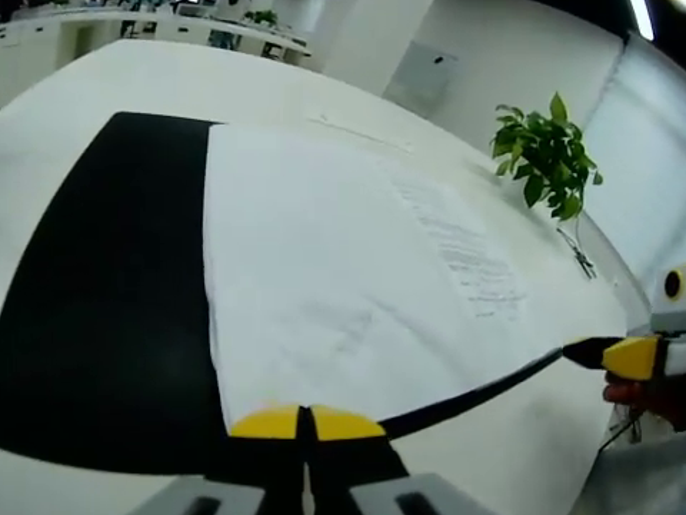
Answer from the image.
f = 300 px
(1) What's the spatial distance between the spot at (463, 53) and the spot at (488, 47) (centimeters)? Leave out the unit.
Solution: 30.5
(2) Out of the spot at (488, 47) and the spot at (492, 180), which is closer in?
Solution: spot at (492, 180)
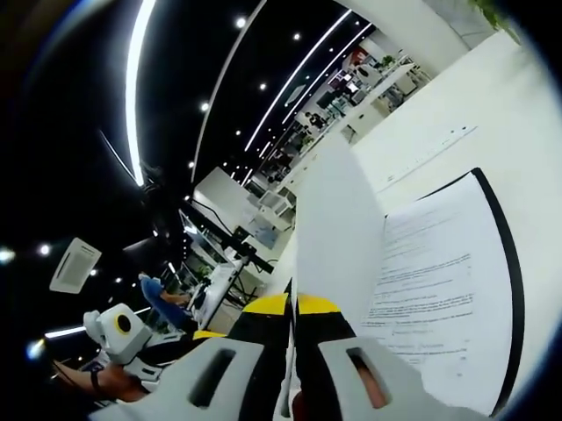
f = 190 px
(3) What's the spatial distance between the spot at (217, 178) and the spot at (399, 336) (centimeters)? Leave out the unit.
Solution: 517.8
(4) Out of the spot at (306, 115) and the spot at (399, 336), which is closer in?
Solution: spot at (399, 336)
